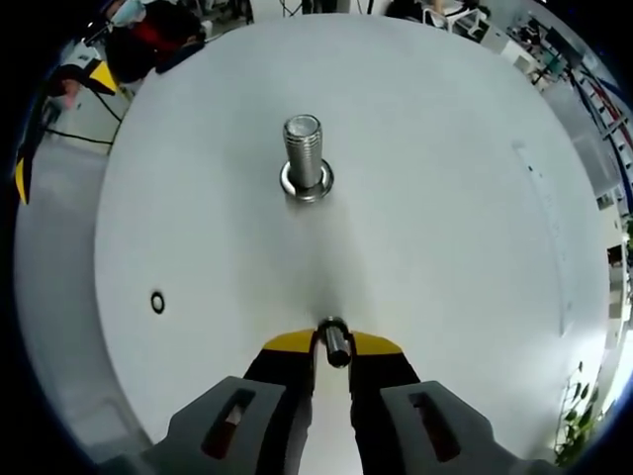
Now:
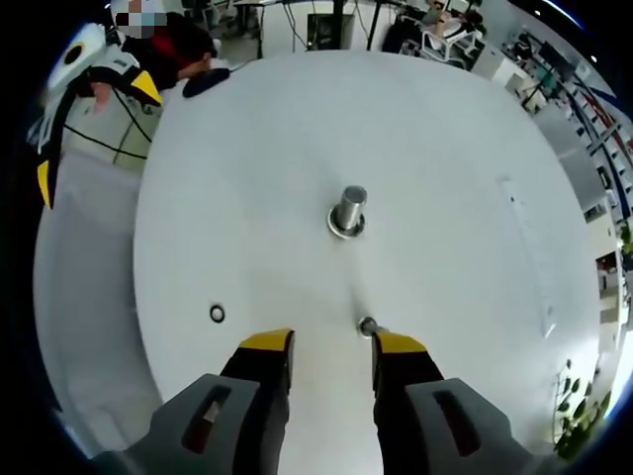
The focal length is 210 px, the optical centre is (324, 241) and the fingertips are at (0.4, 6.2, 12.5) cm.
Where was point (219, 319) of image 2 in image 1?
[159, 309]
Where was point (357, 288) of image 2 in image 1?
[325, 264]
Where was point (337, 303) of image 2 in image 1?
[299, 285]
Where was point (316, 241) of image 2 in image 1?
[271, 207]
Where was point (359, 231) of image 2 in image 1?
[326, 190]
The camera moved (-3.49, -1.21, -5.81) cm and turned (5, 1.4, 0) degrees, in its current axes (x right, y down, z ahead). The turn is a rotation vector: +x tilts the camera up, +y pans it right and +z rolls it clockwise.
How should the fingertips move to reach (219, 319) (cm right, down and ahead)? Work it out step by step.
In image 1: (159, 309)
Lens distortion: too large to triangulate
Depth by eye ≈ 18.2 cm
Right of the camera ≈ -10.5 cm
Down from the camera ≈ 7.8 cm
Offset = (right, down, depth) - fingertips = (-10.5, 7.8, 18.2) - (0.4, 6.2, 12.5) = (-10.9, 1.6, 5.7) cm
Is that point where the fingertips would close? no
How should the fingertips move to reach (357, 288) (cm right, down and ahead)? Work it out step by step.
In image 1: (325, 264)
Lens distortion: small
Corrected for the turn = (325, 264) rotated by (-5, -1.4, 0) degrees = (320, 283)
Shift in x = 320 - 357 = -37 px
Pixels from centre = 320 - 324 = -4 px
Depth = (focal length × move right - pixels from centre × move ahead) / shift = (210 × (-3.49) - (-4) × (-5.81)) / (-37) = (-732.9 - 23.24) / (-37) = -756.14 / (-37) = 20.4 cm
Right of the camera = (x - centre x) × depth / focal length = (357 - 324) × 20.4 / 210 = 3.2 cm
Down from the camera = (y - centre y) × depth / focal length = (288 - 241) × 20.4 / 210 = 4.6 cm
Offset = (right, down, depth) - fingertips = (3.2, 4.6, 20.4) - (0.4, 6.2, 12.5) = (2.8, -1.6, 7.9) cm
Is that point where the fingertips would close? no
